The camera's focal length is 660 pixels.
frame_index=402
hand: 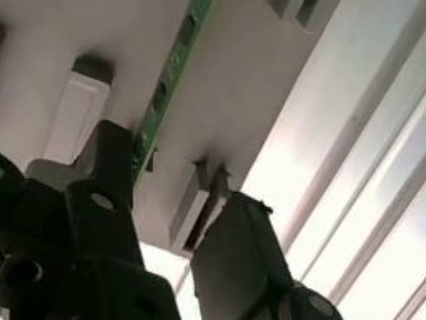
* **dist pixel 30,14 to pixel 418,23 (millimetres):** 158
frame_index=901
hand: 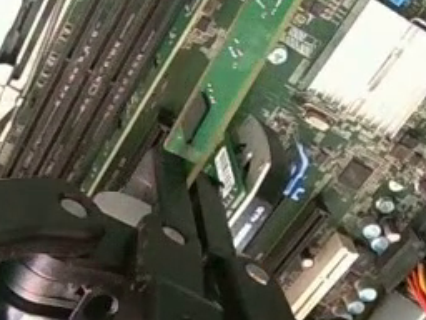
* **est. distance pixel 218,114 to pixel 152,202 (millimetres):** 35
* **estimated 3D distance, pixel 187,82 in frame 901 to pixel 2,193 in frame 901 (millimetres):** 180
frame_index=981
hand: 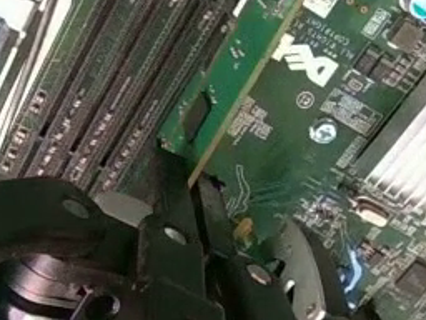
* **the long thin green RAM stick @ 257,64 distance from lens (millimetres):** 165
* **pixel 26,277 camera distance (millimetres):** 108
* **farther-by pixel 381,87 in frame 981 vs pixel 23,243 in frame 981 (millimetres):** 102
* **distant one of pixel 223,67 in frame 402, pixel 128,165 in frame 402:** pixel 223,67 in frame 402
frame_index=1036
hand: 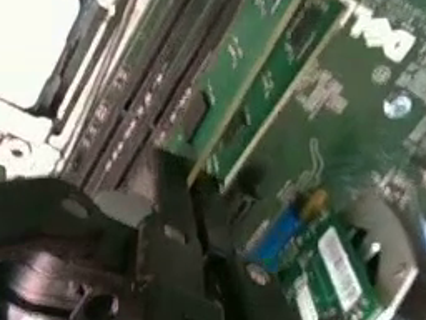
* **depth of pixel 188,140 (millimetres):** 177
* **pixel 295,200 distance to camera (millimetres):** 228
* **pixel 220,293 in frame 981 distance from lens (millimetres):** 127
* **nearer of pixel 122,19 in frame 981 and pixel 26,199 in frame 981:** pixel 26,199 in frame 981
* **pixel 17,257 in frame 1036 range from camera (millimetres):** 104
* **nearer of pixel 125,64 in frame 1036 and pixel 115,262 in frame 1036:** pixel 115,262 in frame 1036
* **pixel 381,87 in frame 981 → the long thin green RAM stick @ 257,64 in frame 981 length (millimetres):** 54
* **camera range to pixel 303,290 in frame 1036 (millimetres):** 196
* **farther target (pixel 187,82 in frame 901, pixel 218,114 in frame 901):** pixel 187,82 in frame 901
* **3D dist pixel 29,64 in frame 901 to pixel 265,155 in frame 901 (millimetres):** 108
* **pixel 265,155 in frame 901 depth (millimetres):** 234
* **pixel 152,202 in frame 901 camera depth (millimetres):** 146
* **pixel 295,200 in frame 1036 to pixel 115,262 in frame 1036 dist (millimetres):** 115
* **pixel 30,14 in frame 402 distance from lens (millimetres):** 266
